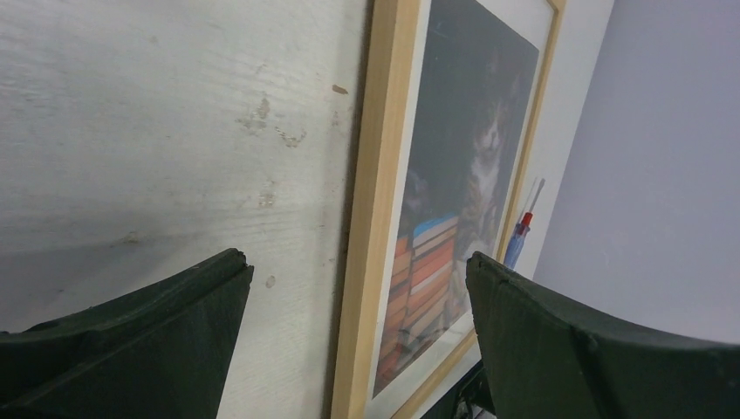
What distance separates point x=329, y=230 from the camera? Estimated at 23.0cm.
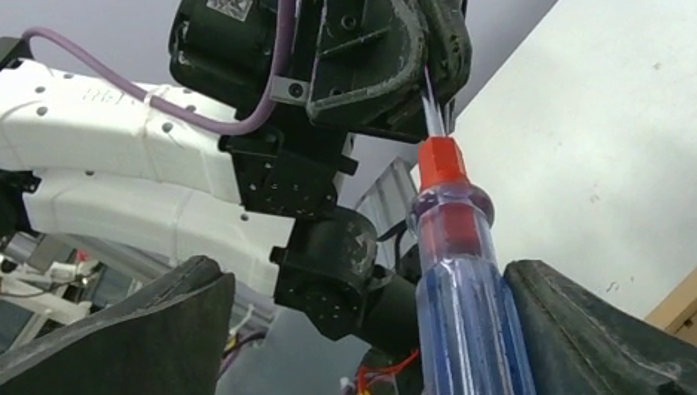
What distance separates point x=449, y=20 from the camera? Estimated at 20.8cm.
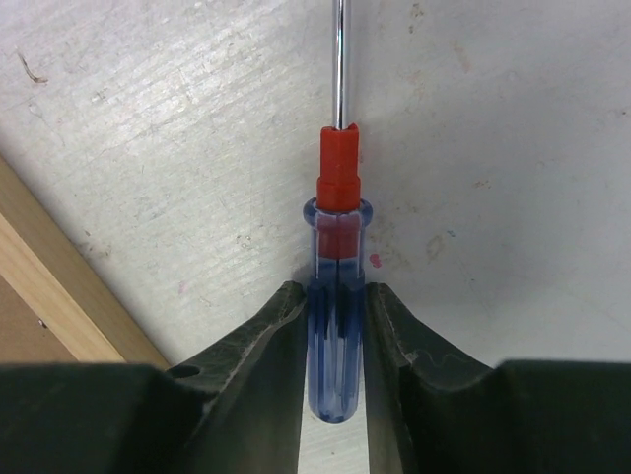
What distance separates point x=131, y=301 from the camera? Estimated at 15.8cm.
